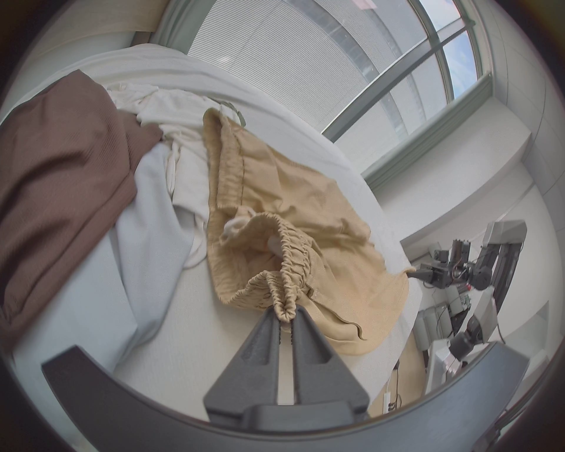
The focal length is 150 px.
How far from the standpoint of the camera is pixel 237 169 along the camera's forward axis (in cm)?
16.3

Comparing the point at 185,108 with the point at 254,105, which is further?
the point at 254,105

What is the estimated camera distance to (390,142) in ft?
4.384

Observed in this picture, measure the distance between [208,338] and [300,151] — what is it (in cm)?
52.8

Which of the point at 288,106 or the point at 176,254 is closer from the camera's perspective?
the point at 176,254

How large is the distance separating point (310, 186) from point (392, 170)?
1892mm

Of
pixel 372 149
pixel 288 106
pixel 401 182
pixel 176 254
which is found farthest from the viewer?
pixel 401 182

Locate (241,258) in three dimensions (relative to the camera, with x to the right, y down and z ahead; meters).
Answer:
(-0.039, 0.032, 0.143)

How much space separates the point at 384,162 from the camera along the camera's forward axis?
1466 millimetres

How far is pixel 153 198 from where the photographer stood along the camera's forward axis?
0.105m

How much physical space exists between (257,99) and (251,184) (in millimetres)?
624

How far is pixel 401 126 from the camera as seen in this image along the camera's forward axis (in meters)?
1.169

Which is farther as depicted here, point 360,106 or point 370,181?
point 370,181

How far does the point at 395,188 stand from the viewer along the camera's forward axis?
5.473 feet

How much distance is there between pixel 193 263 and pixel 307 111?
1433 mm

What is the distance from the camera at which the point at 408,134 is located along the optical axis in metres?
1.220

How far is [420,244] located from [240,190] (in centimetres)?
278.3

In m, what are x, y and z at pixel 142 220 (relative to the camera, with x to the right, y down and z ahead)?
(-0.110, -0.005, 0.094)

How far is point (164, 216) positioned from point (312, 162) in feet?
1.575

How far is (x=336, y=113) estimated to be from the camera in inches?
45.33

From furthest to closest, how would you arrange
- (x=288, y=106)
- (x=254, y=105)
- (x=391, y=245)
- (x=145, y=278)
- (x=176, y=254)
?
(x=288, y=106) → (x=391, y=245) → (x=254, y=105) → (x=176, y=254) → (x=145, y=278)

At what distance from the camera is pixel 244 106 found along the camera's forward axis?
0.411m

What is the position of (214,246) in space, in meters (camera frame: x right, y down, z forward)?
(-0.066, 0.020, 0.142)
